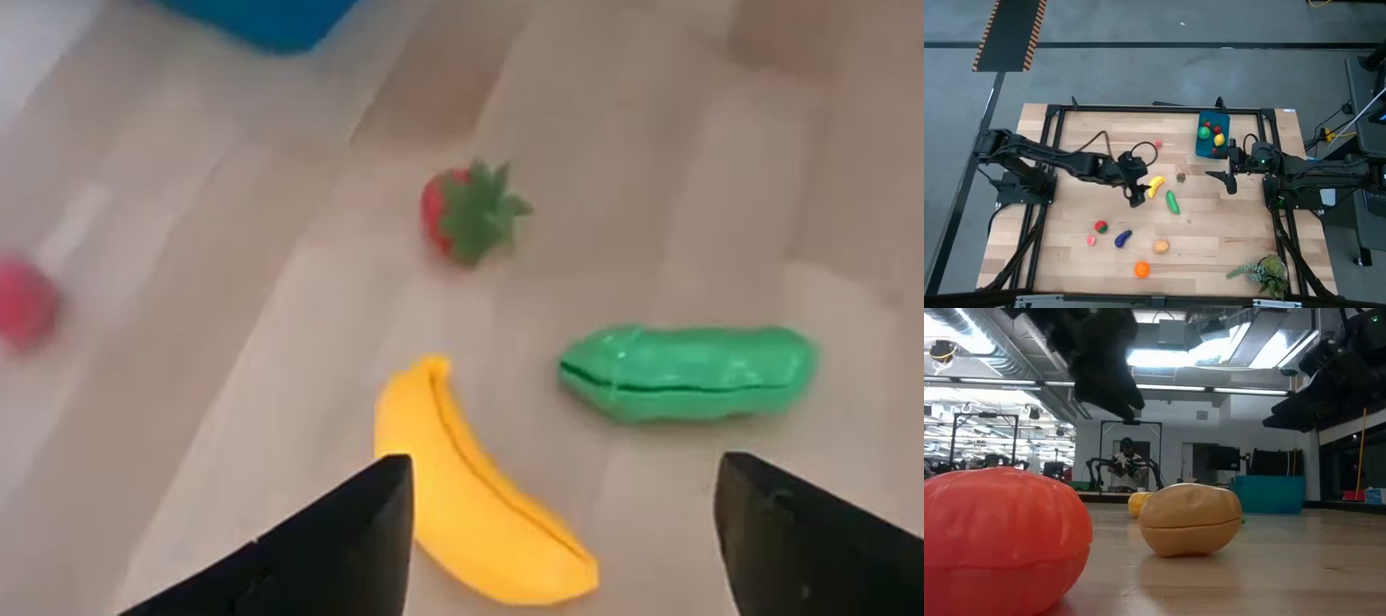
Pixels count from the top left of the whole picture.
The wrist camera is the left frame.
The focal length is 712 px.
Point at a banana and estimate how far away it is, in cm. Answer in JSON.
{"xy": [478, 490], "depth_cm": 20.9}
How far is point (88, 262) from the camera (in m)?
0.270
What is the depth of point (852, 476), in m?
0.250
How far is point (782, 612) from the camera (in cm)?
8.0
